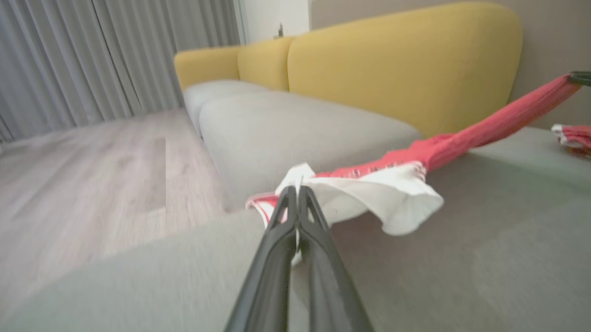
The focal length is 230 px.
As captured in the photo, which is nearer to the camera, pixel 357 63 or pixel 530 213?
pixel 530 213

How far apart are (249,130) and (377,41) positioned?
1.861 feet

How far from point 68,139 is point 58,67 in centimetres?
94.2

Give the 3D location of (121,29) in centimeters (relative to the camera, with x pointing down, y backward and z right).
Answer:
(-157.8, -261.7, -199.9)

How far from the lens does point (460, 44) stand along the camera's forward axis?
2.001 ft

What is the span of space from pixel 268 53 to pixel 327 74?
74.3cm

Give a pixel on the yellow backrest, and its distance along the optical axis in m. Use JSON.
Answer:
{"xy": [401, 63], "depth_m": 0.767}

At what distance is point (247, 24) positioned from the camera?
9.229ft

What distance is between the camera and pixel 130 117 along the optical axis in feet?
9.46

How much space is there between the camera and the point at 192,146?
173.4 cm

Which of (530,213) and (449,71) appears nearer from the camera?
(530,213)

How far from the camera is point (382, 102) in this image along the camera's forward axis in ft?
2.85

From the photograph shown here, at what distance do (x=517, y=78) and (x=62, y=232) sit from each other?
180.6cm

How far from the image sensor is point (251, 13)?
2608mm

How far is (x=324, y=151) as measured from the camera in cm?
57.0

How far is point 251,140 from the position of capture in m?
0.67

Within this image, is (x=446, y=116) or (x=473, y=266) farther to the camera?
(x=446, y=116)

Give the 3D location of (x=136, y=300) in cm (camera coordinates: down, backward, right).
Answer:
(13.4, -21.6, -15.8)
